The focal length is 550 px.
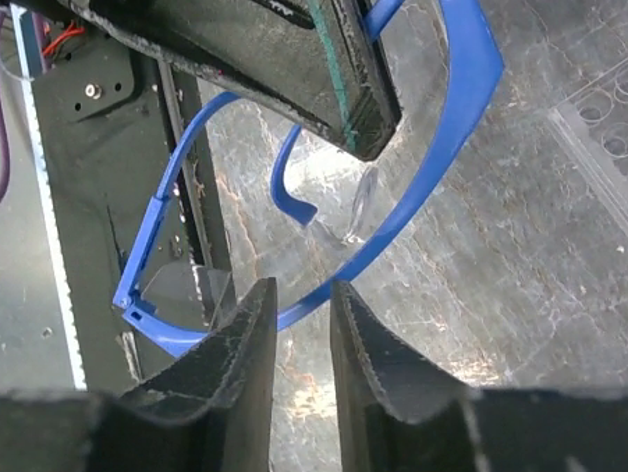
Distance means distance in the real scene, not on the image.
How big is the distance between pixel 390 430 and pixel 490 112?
268mm

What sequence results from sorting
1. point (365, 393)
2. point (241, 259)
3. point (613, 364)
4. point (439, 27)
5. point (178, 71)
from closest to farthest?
point (365, 393), point (613, 364), point (439, 27), point (241, 259), point (178, 71)

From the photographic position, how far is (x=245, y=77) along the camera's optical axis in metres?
0.14

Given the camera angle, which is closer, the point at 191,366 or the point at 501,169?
the point at 191,366

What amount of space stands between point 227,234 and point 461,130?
0.797 ft

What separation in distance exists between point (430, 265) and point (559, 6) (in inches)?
5.81

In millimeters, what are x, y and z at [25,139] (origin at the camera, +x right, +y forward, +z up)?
(-229, 426, 77)

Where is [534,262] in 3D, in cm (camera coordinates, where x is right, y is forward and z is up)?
(11.2, 27.7, -1.3)

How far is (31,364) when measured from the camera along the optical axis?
16.74 inches

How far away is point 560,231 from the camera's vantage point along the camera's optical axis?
0.891 ft

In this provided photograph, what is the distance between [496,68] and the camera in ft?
0.40

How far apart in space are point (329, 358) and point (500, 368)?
96 millimetres

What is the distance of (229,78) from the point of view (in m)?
0.14

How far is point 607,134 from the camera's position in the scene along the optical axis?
10.17 inches

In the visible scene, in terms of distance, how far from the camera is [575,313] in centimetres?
27.0

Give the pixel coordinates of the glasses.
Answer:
(460, 103)

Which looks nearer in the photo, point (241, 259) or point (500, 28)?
point (500, 28)

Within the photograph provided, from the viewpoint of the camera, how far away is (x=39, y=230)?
42.0 cm
